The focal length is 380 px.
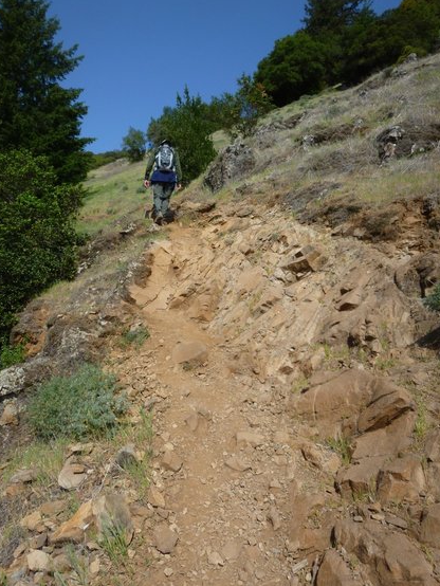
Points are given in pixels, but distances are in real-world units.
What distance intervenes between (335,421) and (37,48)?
21682 mm

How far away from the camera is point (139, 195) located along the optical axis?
17553 millimetres

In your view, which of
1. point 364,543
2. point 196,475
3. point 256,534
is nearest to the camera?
point 364,543

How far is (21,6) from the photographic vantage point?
18482mm

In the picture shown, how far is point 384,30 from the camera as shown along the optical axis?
23994 millimetres

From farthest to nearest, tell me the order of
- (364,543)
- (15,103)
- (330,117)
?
(15,103) → (330,117) → (364,543)

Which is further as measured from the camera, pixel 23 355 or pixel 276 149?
pixel 276 149

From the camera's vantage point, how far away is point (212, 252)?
8.05 metres

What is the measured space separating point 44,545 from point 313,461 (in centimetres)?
262

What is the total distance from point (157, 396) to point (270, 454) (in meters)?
1.85

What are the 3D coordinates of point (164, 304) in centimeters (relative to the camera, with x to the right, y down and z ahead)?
(-108, 22, 732)

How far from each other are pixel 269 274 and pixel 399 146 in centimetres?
471

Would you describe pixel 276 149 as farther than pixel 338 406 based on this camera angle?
Yes

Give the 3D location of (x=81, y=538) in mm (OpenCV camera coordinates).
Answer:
(-1235, 2203, 3361)

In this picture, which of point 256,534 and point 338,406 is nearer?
point 256,534

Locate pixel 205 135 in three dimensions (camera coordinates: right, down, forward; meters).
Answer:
(-0.61, -6.75, 16.22)

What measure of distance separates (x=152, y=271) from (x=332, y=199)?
3839mm

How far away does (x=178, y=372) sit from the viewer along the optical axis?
5529 mm

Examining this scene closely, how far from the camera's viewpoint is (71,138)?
61.3ft

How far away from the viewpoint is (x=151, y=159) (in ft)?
30.2

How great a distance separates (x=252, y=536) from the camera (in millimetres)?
3278

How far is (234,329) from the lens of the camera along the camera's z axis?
616 cm

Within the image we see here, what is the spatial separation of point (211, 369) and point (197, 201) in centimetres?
657
